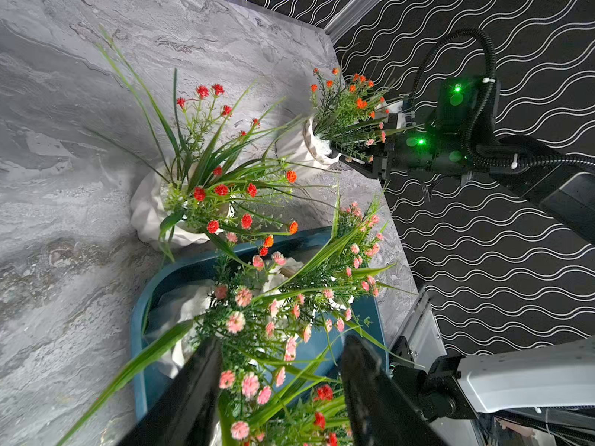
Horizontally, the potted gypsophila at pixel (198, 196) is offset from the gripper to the left.
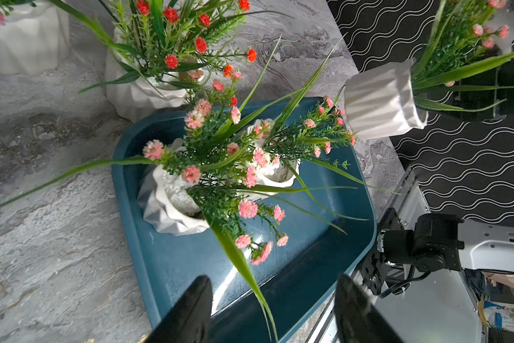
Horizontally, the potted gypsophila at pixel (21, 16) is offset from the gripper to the left.
